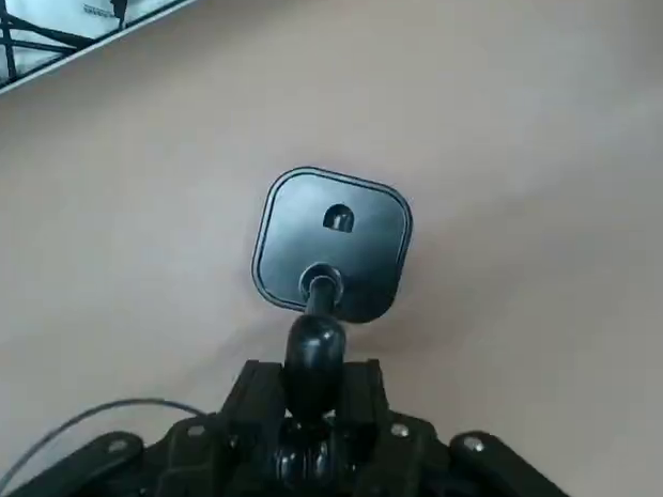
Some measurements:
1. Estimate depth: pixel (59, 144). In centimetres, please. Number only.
36
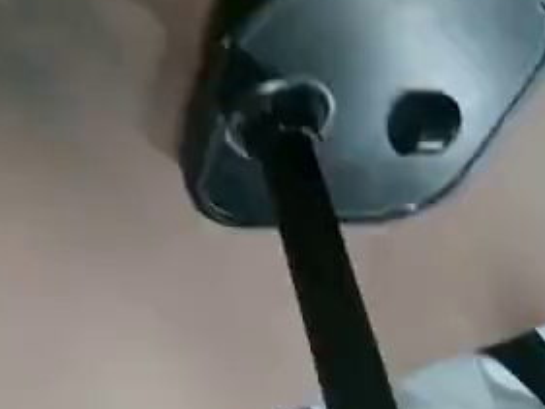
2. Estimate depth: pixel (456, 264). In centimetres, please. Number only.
46
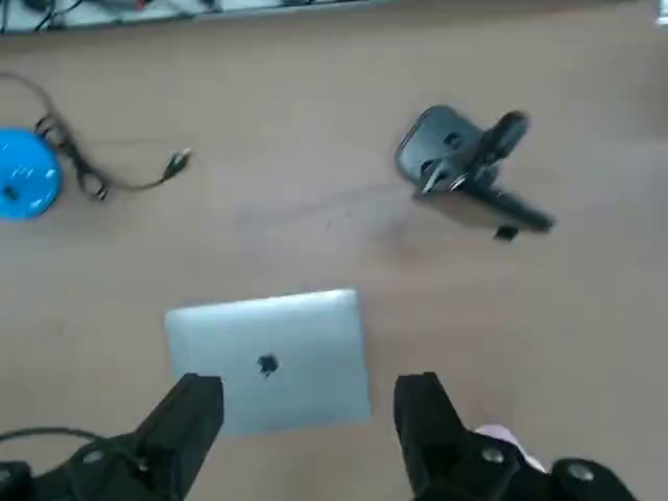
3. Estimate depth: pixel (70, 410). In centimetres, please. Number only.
65
